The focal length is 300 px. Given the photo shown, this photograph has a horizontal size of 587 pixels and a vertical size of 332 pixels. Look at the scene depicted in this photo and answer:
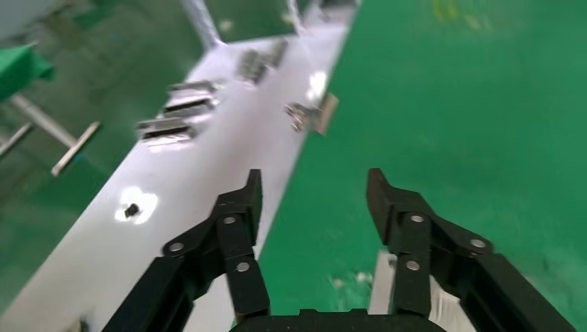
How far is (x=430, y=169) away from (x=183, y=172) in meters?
0.431

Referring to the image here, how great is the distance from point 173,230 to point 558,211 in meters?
0.492

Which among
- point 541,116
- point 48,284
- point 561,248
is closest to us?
point 561,248

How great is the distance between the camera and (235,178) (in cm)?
51.9

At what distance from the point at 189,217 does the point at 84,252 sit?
210 mm

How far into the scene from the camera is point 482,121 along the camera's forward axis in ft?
1.106

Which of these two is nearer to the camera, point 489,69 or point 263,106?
point 489,69

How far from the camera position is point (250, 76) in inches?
26.78

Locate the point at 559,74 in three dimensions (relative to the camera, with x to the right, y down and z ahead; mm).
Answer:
(308, -111, 347)

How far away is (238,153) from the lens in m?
0.554

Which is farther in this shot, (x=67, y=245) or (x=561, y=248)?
(x=67, y=245)

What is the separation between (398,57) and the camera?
0.448 meters

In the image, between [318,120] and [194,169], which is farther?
[194,169]

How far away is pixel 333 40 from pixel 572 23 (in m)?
0.430

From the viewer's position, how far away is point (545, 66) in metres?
0.361

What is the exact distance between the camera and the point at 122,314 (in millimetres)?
79

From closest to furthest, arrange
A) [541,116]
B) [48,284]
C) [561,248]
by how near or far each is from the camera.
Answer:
[561,248], [541,116], [48,284]

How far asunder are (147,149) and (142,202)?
0.455 ft

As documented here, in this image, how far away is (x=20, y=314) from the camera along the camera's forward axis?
19.41 inches

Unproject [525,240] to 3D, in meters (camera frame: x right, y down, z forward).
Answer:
(0.194, 0.060, 0.251)

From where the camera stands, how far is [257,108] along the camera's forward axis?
2.039ft

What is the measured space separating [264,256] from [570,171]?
0.990 ft

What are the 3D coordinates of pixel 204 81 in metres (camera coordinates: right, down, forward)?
(-0.210, -0.207, 0.702)
